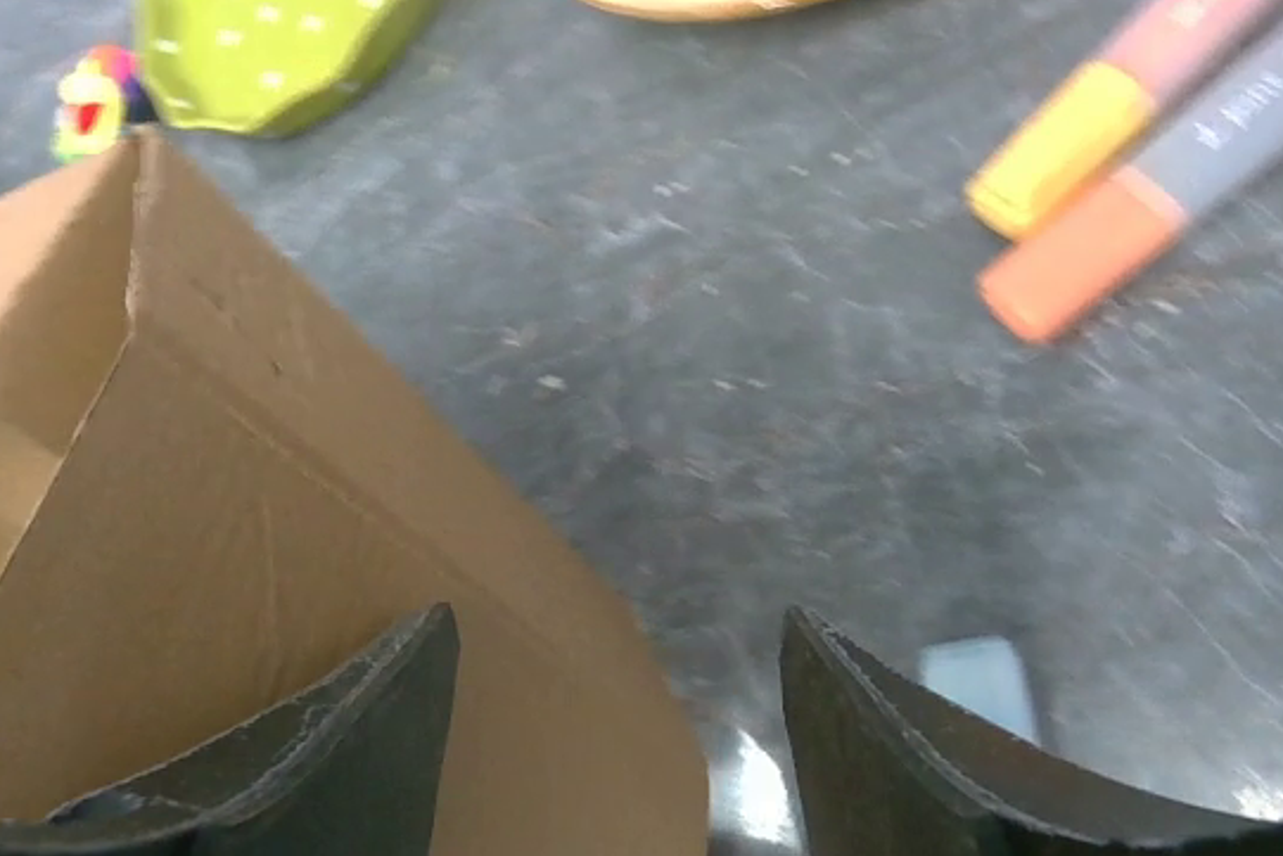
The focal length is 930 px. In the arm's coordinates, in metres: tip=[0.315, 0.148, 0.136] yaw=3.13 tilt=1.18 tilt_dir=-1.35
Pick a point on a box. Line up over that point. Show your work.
Box: pixel (162, 489)
Going straight down, the gripper lands at: (836, 671)
Error right in the picture ≈ -0.027 m
Error up in the picture ≈ 0.012 m
Picture right, in the arm's axes = (cos(yaw), sin(yaw)) = (cos(3.13), sin(3.13)) = (-1.000, 0.012)
Picture up, in the arm's axes = (-sin(yaw), cos(yaw)) = (-0.012, -1.000)
Move = error right * picture right + error up * picture up = -0.027 * (-1.000, 0.012) + 0.012 * (-0.012, -1.000) = (0.027, -0.012) m
Goal = tip + move = (0.315, 0.148) + (0.027, -0.012) = (0.342, 0.136) m
Distance to move = sqrt(0.027^2 + (-0.012)^2) = 0.030 m
Already lined up (within 0.02 m)? 0.030 >= 0.02, so no
